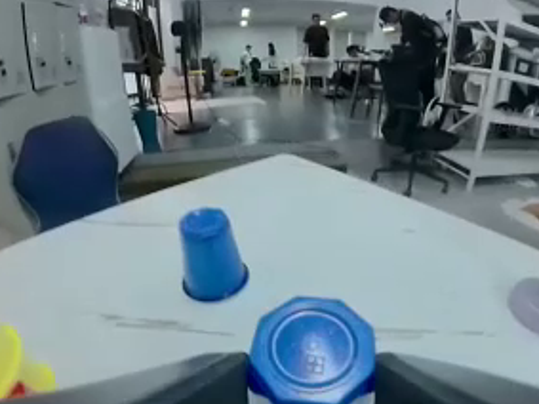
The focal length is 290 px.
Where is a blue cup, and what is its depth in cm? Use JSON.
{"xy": [216, 275], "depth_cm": 27.0}
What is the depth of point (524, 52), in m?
2.031
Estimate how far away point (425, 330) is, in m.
0.250
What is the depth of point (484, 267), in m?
0.325
